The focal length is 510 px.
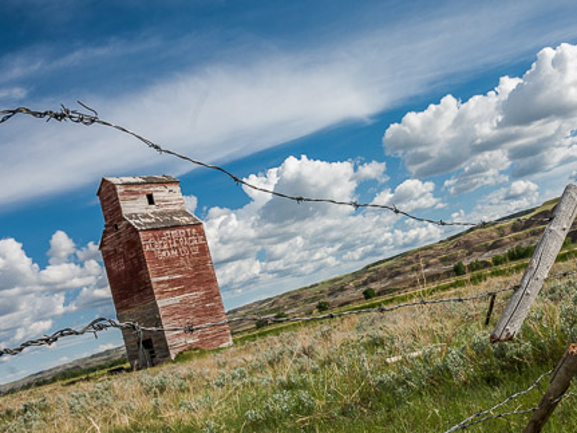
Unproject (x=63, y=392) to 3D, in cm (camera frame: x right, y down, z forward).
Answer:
(-915, 729, 2161)

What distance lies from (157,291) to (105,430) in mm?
21764

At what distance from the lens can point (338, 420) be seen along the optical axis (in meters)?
6.16

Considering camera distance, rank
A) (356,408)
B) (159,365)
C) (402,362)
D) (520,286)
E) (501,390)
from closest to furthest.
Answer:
(520,286)
(501,390)
(356,408)
(402,362)
(159,365)

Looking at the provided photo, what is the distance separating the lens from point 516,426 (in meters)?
3.81

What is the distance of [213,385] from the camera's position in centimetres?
1168

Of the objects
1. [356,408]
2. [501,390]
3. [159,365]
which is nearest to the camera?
[501,390]

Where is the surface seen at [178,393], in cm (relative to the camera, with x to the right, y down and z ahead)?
(-259, 425, 1222)

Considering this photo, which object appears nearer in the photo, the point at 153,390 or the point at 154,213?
the point at 153,390

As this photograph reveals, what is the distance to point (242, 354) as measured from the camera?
20.4m

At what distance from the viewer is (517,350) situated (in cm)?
615

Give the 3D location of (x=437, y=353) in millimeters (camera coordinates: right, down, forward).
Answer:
(2156, 1986, 7030)

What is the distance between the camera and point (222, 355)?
75.3ft

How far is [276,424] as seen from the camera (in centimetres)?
680

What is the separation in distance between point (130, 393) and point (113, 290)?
2078 centimetres

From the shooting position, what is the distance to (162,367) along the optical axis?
25.5 m

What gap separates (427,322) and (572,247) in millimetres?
44265

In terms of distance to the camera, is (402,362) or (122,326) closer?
(122,326)

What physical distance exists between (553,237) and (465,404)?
2.06 metres

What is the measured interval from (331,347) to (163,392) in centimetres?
478

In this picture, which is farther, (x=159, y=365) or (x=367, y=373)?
(x=159, y=365)

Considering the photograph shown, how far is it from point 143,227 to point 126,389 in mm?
16996

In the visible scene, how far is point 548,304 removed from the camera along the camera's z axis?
775 centimetres
